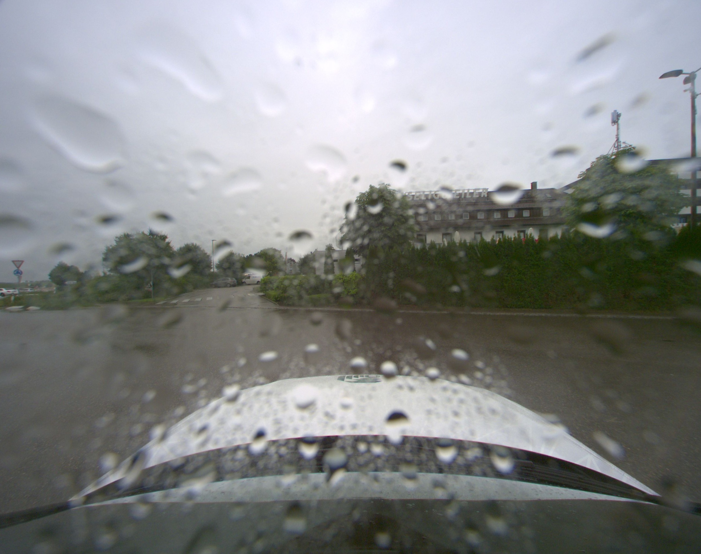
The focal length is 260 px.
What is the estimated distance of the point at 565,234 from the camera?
10001 millimetres

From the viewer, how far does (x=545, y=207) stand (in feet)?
105

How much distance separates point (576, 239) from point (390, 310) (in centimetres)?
763

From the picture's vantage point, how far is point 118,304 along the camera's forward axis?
23932 millimetres

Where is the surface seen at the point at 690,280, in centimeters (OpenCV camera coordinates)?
(1098, 18, 861)

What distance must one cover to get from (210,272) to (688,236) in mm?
52840

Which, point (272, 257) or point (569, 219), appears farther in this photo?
point (272, 257)

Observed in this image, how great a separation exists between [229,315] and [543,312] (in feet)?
41.4

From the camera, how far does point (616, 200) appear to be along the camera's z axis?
10.6 metres

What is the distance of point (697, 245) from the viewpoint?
28.0ft

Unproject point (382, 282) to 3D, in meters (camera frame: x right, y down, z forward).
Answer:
(1.32, 0.33, 12.81)

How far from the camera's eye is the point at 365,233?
1668 cm

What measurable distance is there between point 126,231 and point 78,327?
81.0ft

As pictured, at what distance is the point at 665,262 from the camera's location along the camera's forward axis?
877 centimetres

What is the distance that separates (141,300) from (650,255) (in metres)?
31.1

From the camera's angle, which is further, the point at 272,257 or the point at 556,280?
the point at 272,257

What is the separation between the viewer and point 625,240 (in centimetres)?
928

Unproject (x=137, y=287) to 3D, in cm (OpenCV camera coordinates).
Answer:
(-2112, 112, 2547)

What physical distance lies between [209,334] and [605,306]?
43.8 ft

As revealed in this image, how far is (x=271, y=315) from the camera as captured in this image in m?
11.0

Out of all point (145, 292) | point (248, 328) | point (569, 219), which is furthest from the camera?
point (145, 292)

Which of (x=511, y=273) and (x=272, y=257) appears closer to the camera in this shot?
(x=511, y=273)

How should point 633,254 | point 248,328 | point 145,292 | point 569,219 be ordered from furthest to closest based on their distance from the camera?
1. point 145,292
2. point 569,219
3. point 633,254
4. point 248,328
